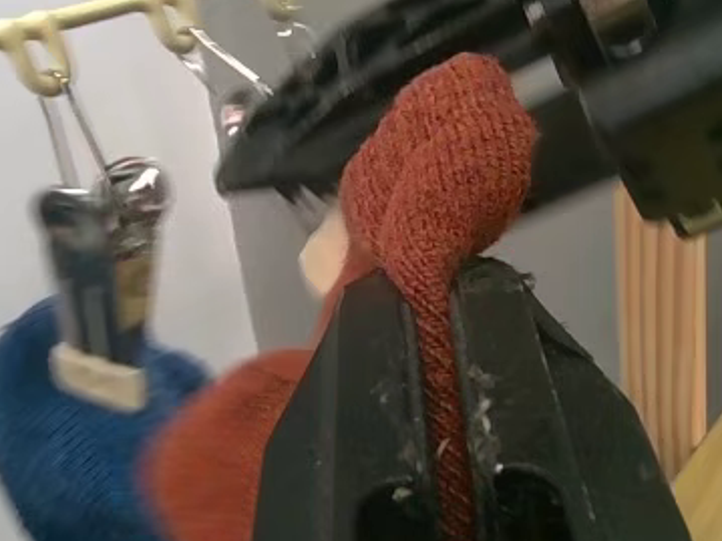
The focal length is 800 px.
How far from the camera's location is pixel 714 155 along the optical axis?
0.13 meters

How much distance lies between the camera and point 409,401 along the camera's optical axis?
7.0cm

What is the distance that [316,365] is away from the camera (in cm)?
7.7

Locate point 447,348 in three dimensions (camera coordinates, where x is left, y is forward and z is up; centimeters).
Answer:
(-0.8, 7.8, -0.8)

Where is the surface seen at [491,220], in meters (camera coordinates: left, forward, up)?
(-0.015, 0.093, 0.006)

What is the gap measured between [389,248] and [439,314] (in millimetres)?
13

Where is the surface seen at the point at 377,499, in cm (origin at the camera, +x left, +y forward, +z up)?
(-0.1, 6.4, -1.8)

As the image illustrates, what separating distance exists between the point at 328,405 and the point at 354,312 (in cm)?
1.3

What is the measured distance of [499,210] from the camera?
0.09 meters

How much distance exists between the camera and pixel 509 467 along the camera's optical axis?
0.06m

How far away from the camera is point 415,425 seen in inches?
2.69

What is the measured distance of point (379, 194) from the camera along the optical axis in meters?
0.10

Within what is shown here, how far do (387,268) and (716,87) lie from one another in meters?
0.06

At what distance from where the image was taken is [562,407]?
0.237 ft

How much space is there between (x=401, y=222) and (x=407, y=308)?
0.045ft

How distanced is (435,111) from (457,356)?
0.118 feet

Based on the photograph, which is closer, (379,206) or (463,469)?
(463,469)

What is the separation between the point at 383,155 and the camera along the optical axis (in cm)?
10.2

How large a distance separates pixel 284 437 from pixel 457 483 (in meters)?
0.02
